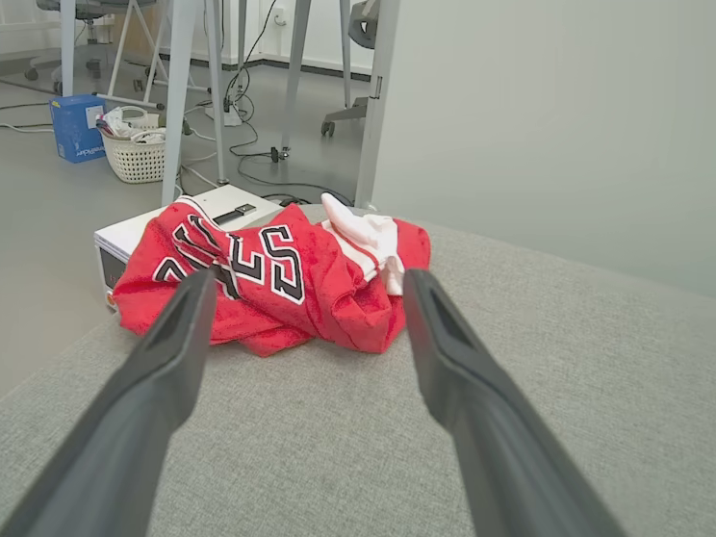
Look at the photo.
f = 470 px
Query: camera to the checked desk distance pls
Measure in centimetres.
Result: I can't spot any checked desk.
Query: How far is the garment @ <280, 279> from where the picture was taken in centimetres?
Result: approx. 30.2 cm
